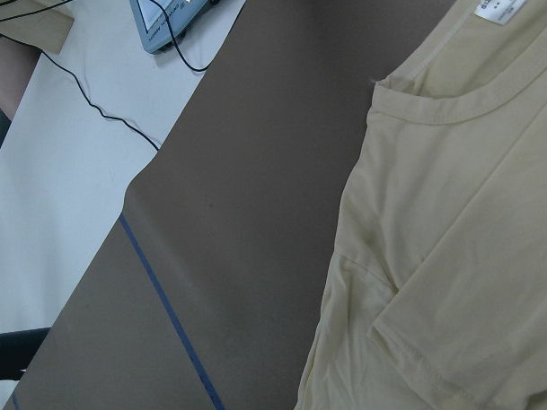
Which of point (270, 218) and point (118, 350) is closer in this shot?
point (270, 218)

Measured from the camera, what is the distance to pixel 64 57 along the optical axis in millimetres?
919

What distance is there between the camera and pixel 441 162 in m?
0.290

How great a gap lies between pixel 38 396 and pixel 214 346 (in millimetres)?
393

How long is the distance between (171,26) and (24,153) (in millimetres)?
602

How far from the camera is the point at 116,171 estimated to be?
2.430 ft

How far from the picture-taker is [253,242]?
1.282 feet

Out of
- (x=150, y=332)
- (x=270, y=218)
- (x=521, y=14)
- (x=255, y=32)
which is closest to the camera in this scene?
(x=521, y=14)

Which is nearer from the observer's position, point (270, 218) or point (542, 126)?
point (542, 126)

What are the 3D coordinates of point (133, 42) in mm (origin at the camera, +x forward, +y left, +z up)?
(749, 254, 294)

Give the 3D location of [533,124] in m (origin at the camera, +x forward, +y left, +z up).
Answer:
(0.255, -0.161, 0.050)

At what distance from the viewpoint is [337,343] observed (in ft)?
1.065

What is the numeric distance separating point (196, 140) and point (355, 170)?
0.660ft

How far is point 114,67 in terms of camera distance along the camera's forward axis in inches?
30.74

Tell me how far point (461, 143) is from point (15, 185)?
1056mm

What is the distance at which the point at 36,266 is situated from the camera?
90.2 cm

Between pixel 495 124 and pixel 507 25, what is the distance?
0.066 meters

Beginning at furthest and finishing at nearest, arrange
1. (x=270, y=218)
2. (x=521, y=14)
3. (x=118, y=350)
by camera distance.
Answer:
(x=118, y=350) > (x=270, y=218) > (x=521, y=14)

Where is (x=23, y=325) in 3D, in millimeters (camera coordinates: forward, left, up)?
(915, 550, -265)

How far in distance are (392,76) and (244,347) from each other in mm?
268

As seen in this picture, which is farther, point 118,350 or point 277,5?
point 118,350

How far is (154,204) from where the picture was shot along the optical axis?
491 millimetres

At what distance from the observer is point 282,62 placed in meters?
0.389
